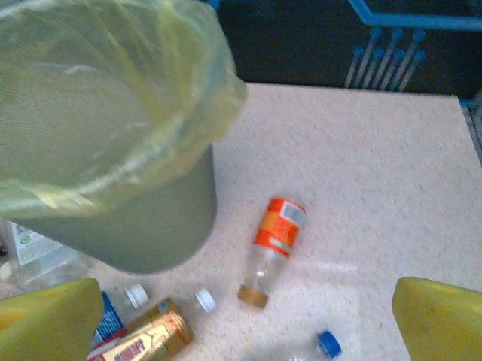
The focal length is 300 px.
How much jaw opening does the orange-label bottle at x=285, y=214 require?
About 5.2 centimeters.
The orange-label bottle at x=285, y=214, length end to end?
About 7.4 centimeters.
